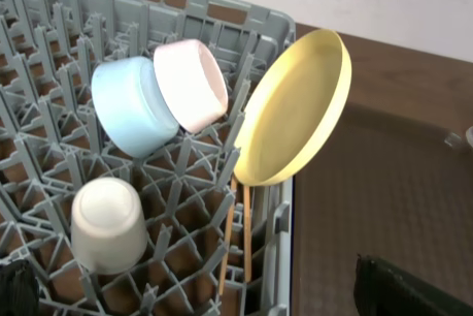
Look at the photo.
How far must I push the gripper forward so the fingertips line up with the cup?
Approx. 15.4cm.
Determine the left-right offset of the cup from the fingertips.
Left by 6.8cm.
